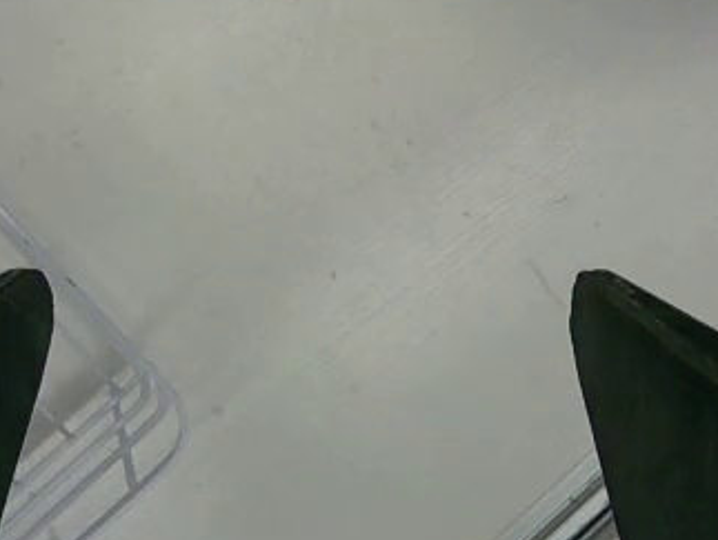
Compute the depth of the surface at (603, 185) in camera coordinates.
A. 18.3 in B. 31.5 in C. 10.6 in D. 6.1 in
A
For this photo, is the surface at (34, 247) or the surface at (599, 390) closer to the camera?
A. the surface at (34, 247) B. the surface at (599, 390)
B
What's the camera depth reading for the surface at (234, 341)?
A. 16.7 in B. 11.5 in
A
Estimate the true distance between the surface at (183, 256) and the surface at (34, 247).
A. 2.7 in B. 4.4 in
A
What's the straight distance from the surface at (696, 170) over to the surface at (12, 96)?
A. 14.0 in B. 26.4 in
A
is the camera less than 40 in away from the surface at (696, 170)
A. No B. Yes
B
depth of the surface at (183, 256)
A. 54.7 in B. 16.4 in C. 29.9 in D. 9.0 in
B
